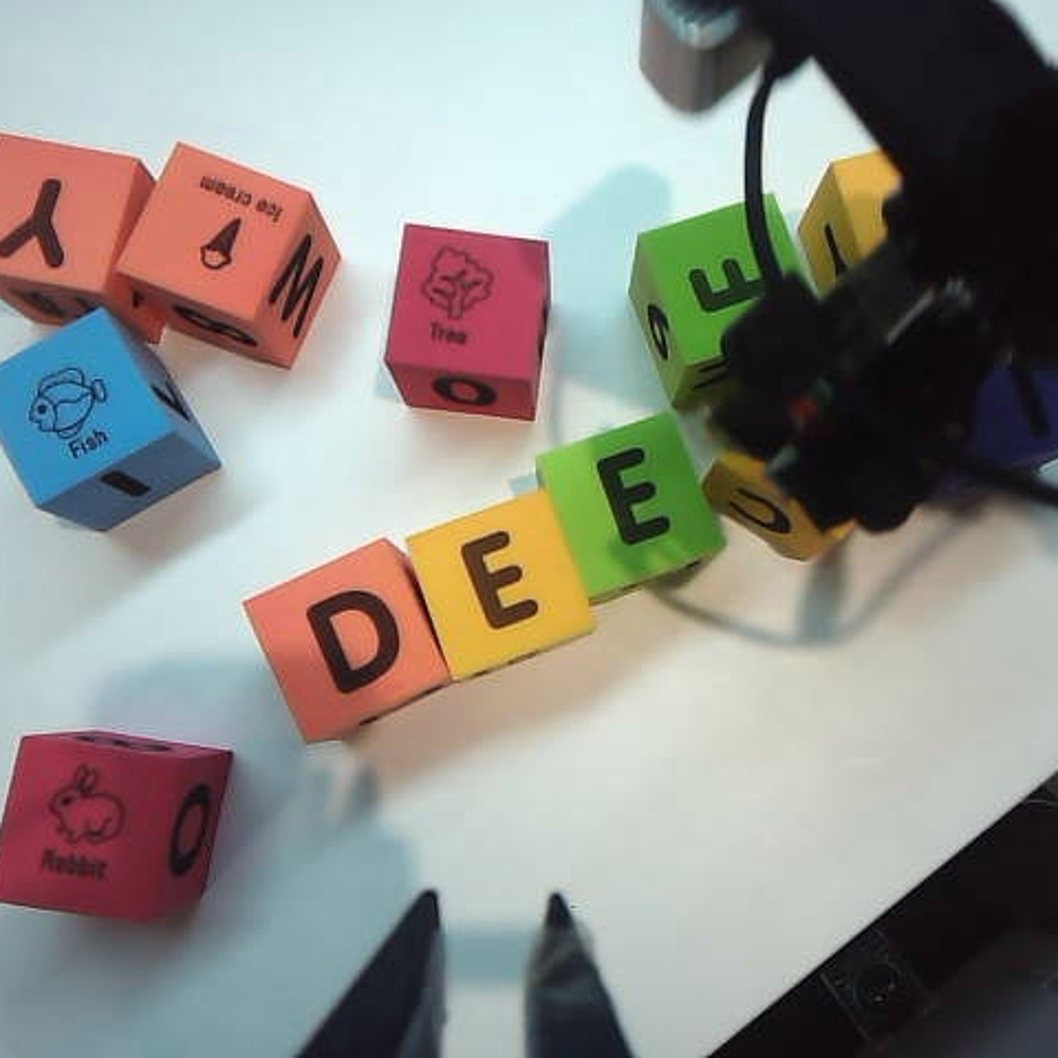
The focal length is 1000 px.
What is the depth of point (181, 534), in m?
0.376
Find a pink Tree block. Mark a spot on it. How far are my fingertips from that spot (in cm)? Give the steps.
Where the fingertips would meet: at (491, 932), depth ≈ 9.5 cm
Pink Tree block: at (466, 322), depth ≈ 34.1 cm
Forward = object depth − fingertip depth = 34.1 − 9.5 = 24.6 cm
Right of the fingertips ≈ -3.3 cm
Down from the fingertips ≈ -10.9 cm
Straight-line distance = √(forward² + right² + down²) = √(24.6² + (-3.3)² + (-10.9)²) = 27.1 cm
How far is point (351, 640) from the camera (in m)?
0.322
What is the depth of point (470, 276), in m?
0.344
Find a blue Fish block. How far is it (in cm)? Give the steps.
Position in the image: (93, 419)
Opposite edges: (45, 339), (144, 511)
Size in pixels = √((144 − 45)² + (511 − 339)²) = 198 px
True size ≈ 6.9 cm
Depth = focal length × true size / size in pixels = 1000 × 6.9 / 198 = 34.8 cm
